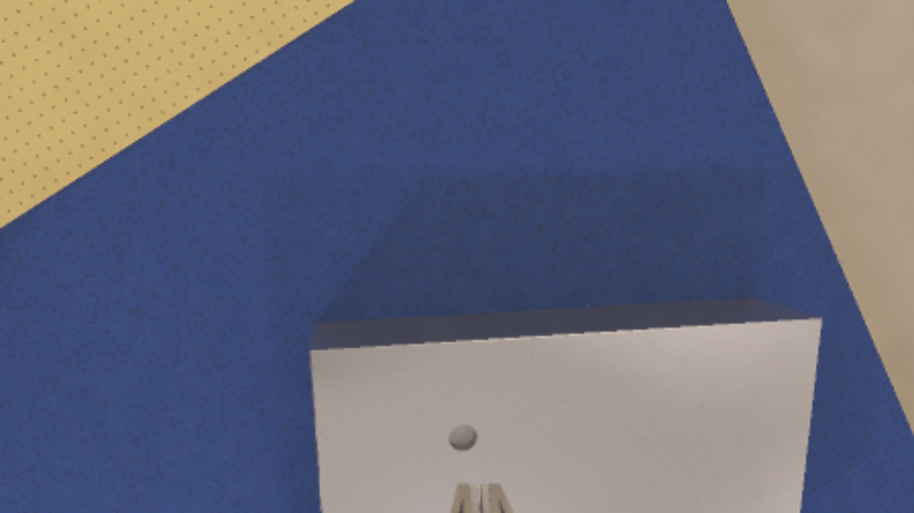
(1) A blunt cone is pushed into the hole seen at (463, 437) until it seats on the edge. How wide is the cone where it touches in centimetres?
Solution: 1 centimetre.
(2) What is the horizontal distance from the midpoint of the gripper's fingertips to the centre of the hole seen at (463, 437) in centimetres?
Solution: 3 centimetres.
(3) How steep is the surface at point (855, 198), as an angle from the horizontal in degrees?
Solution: 90°.
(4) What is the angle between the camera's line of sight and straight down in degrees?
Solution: 13°.
